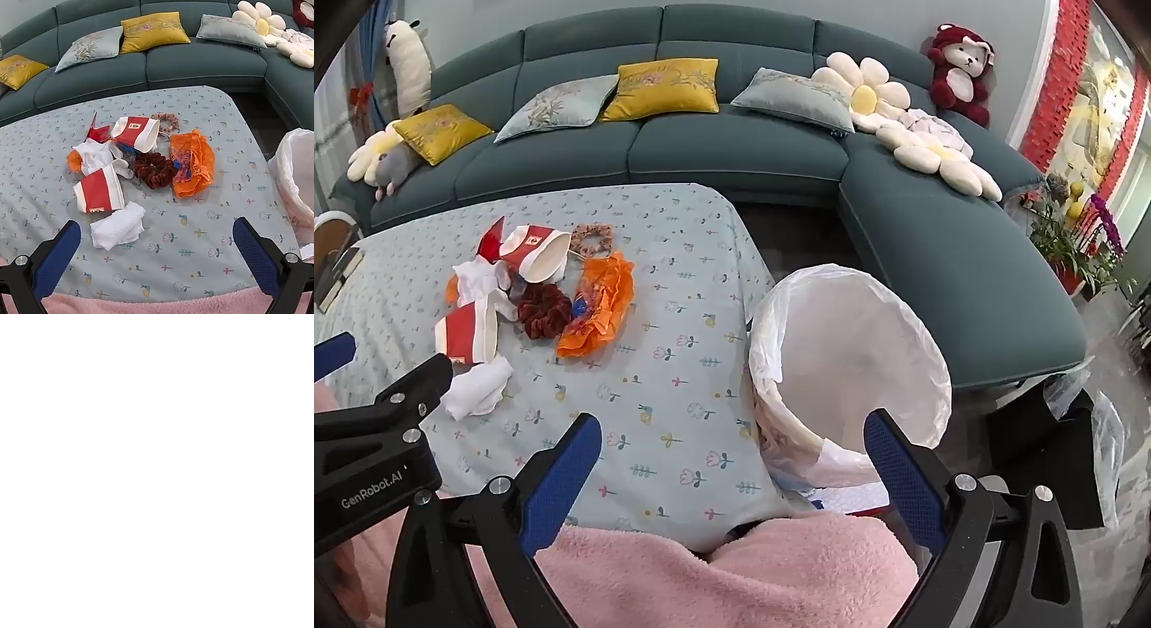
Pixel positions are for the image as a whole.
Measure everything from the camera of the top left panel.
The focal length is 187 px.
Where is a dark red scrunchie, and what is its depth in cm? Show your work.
Location: (154, 171)
Endpoints: (145, 183), (162, 155)
Size in the image = √((162 - 145)² + (183 - 155)²) = 33 px
Physical size ≈ 6.4 cm
Depth = focal length × physical size / size in the image = 187 × 6.4 / 33 = 36.3 cm
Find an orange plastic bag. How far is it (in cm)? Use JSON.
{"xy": [193, 165], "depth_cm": 35.4}
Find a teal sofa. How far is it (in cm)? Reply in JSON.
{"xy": [185, 65], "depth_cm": 86.7}
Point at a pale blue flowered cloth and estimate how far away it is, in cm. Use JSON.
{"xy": [185, 256], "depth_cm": 26.8}
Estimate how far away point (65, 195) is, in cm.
36.8
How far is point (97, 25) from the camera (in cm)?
109.9
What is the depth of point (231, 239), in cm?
27.4
